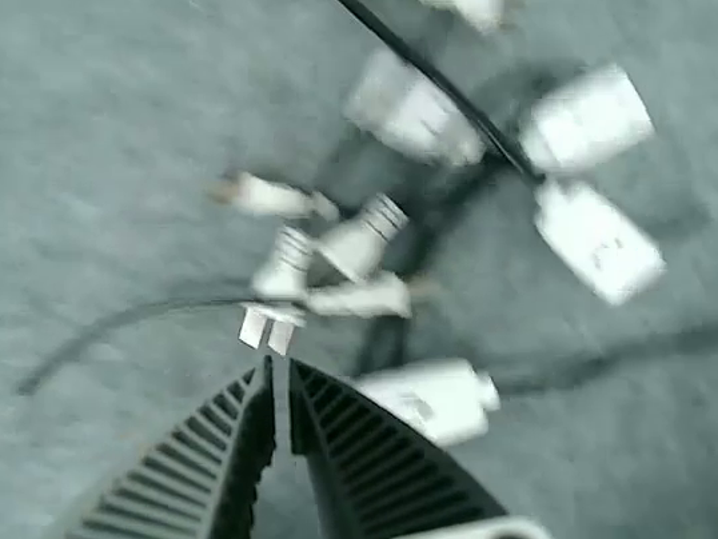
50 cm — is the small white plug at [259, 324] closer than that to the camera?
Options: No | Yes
Yes
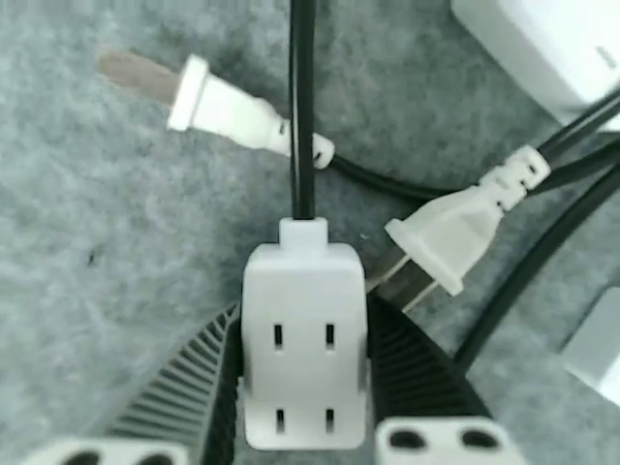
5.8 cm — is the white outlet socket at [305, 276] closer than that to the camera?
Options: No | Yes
No
